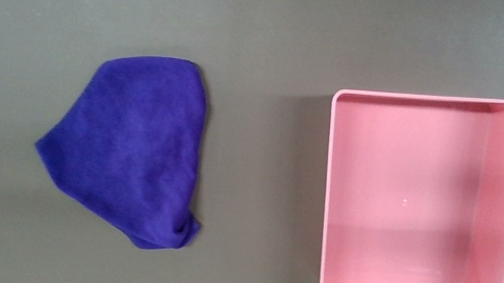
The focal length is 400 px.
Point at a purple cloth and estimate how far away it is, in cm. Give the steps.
Position in the image: (122, 152)
Edge pixels: (116, 225), (124, 58)
Size in pixels = √((124 - 116)² + (225 - 58)²) = 167 px
True size ≈ 24.2 cm
Distance from the camera = focal length · true size / size in pixels = 400 · 24.2 / 167 = 58.0 cm
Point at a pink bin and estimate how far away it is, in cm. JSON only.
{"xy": [427, 170], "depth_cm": 57.9}
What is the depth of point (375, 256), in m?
0.610
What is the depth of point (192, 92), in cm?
55.0
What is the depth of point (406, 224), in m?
0.598
